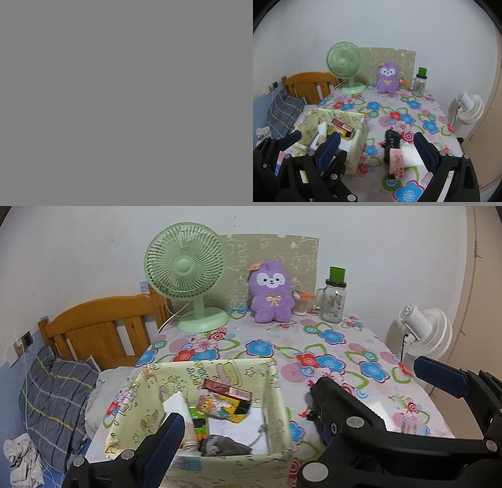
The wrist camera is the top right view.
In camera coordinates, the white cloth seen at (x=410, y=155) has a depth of 9.4 inches.
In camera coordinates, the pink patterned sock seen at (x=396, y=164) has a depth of 8.5 inches.
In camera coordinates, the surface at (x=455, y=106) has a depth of 27.9 inches.
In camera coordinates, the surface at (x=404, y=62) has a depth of 23.9 inches.
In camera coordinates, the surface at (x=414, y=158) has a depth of 9.1 inches.
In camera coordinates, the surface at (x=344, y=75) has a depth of 19.8 inches.
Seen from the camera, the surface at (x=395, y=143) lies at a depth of 10.7 inches.
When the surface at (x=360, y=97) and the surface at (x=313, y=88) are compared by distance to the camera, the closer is the surface at (x=360, y=97).
